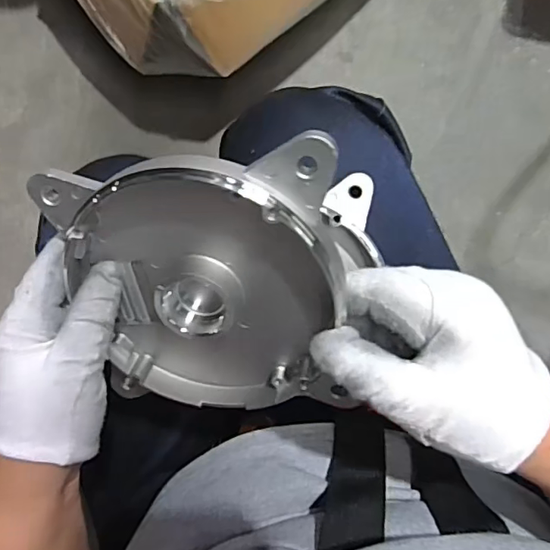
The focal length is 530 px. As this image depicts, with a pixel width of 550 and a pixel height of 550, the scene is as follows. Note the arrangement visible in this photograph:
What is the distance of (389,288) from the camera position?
245 millimetres

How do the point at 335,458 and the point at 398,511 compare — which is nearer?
the point at 398,511

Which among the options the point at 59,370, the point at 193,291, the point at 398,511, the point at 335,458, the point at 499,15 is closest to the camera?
the point at 59,370

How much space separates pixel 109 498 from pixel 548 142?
69.2 centimetres

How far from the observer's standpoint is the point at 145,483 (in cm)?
38.2

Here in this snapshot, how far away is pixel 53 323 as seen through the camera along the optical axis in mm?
256

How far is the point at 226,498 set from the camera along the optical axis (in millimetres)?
331

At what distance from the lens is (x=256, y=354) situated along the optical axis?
0.941 ft

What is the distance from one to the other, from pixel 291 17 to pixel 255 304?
18.46 inches

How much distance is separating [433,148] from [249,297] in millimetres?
595

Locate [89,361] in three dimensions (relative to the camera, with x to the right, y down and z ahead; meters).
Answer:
(-0.090, 0.042, 0.245)

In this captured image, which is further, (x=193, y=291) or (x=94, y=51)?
(x=94, y=51)

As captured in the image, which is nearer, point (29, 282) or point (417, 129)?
point (29, 282)

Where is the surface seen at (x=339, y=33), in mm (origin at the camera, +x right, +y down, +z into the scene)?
(86, -340, 760)

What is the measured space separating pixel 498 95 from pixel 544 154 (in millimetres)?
99

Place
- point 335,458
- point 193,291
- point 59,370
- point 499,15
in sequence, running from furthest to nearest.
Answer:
1. point 499,15
2. point 335,458
3. point 193,291
4. point 59,370

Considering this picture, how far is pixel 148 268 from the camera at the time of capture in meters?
0.260

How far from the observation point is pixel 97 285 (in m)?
0.258

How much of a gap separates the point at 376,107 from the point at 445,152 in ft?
1.309

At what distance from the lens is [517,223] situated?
2.468ft

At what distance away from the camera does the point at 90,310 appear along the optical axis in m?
0.254

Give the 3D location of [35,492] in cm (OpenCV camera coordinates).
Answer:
(-11.8, 10.6, 24.4)

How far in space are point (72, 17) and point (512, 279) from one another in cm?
72.4
